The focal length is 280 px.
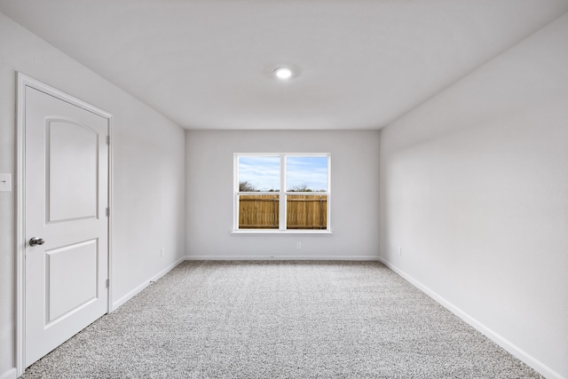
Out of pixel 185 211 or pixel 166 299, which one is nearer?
pixel 166 299

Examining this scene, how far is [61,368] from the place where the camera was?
1979 mm

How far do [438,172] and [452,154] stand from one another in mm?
304

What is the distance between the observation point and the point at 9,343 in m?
1.84

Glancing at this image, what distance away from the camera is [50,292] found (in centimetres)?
216

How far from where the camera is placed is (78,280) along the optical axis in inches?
96.7

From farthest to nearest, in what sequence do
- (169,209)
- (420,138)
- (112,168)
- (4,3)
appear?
(169,209) → (420,138) → (112,168) → (4,3)

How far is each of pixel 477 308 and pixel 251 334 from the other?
2045 millimetres

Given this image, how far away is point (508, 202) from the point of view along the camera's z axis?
2199 millimetres

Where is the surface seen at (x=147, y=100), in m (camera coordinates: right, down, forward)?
(-1.67, -1.09, 3.44)

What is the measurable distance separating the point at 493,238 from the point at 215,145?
13.8 ft

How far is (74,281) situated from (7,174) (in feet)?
3.49

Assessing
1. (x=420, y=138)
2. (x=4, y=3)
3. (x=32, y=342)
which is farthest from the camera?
(x=420, y=138)

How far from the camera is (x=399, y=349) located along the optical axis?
2.21 metres

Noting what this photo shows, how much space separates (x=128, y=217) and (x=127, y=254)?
0.43 meters

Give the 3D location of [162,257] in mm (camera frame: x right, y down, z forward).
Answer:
(-1798, 1014, 4156)

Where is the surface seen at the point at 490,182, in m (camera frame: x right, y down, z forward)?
(1.76, -0.06, 2.39)

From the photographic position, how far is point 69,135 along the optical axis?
7.70 ft

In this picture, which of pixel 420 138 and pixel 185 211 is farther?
pixel 185 211

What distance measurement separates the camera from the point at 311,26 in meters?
1.89

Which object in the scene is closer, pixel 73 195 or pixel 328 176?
pixel 73 195

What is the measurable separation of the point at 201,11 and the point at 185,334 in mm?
2486

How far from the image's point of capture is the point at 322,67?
248 cm
